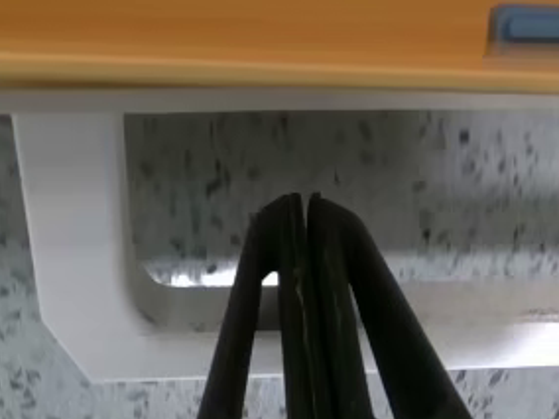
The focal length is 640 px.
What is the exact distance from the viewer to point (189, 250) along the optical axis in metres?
0.140

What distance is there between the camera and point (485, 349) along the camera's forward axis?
12.2 centimetres

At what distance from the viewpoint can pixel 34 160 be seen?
0.106 m

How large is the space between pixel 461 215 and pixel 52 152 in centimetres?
9.1

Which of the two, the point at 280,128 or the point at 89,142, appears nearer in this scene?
the point at 89,142

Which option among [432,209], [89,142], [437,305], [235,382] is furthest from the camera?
[432,209]

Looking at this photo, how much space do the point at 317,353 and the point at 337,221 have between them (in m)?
0.033

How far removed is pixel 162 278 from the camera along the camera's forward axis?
14.1 cm

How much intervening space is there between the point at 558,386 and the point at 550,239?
43 mm

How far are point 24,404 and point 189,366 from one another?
0.053 meters

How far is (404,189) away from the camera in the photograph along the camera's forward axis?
0.472 ft

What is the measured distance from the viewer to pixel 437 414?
0.252ft

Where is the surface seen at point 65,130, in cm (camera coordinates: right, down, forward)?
(-3.5, -1.3, 10.4)

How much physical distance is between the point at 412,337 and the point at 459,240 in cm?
6.8

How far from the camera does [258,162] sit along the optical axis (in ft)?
0.448

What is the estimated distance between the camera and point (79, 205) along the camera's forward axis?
10.9 centimetres

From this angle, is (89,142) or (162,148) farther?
(162,148)

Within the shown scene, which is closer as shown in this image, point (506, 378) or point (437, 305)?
point (437, 305)

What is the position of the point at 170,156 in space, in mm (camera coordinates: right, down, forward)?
(-23, -11, 133)

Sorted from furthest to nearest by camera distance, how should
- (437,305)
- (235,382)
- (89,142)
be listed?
(437,305) → (89,142) → (235,382)

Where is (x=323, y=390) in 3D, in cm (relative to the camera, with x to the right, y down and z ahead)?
(0.6, 2.3, 8.1)

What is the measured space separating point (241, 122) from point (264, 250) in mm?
32

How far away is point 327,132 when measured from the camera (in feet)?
0.450
